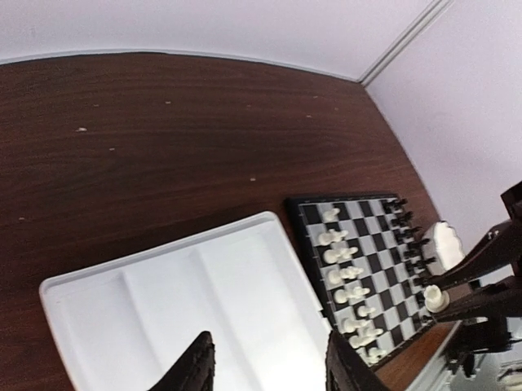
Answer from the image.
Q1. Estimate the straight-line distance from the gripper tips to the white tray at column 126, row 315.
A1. 21.3 cm.

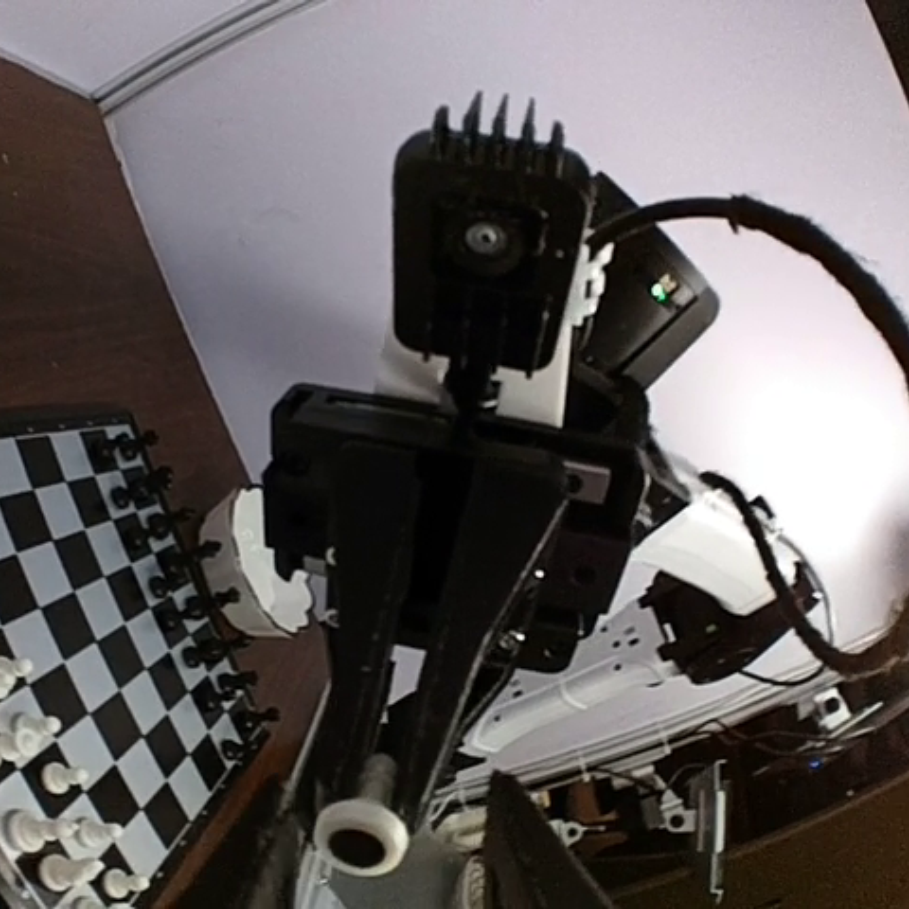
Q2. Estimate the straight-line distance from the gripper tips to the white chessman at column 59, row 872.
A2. 23.3 cm.

